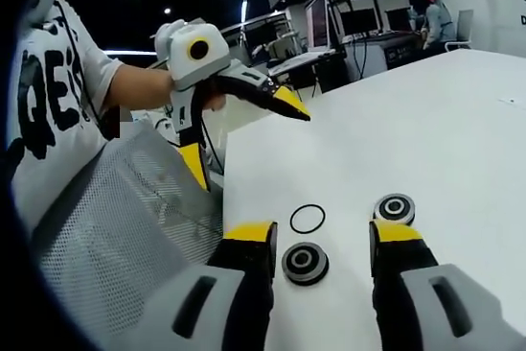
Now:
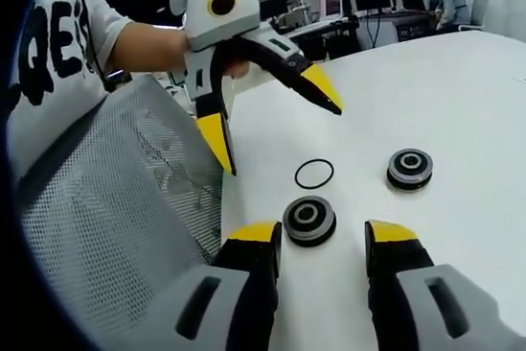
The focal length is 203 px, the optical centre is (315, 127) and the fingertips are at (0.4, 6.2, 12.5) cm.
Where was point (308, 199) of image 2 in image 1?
[302, 246]
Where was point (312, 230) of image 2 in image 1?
[307, 273]
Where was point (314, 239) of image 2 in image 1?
[309, 280]
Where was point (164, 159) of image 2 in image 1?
[160, 195]
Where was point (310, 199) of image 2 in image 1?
[305, 246]
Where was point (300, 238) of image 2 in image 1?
[297, 279]
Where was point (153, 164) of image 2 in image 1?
[152, 201]
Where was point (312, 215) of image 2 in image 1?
[307, 260]
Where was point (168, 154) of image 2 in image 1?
[163, 187]
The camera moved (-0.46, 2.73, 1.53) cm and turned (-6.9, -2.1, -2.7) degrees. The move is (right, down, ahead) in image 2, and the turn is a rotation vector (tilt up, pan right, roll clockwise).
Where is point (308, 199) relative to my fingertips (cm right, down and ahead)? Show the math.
In image 1: (302, 246)
Lens distortion: too large to triangulate
Depth: about 16.4 cm
Right of the camera: about -0.7 cm
Down from the camera: about 6.1 cm
Offset = (right, down, depth) - fingertips = (-0.7, 6.1, 16.4) - (0.4, 6.2, 12.5) = (-1.1, -0.1, 3.9) cm
If I closed now, would that point be between the fingertips? no
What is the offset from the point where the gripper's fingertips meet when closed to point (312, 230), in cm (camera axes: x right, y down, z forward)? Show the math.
In image 1: (307, 273)
Lens distortion: too large to triangulate
Depth: about 13.8 cm
Right of the camera: about -0.2 cm
Down from the camera: about 7.7 cm
Offset = (right, down, depth) - fingertips = (-0.2, 7.7, 13.8) - (0.4, 6.2, 12.5) = (-0.6, 1.5, 1.3) cm
If I closed now, would that point be between the fingertips? maybe
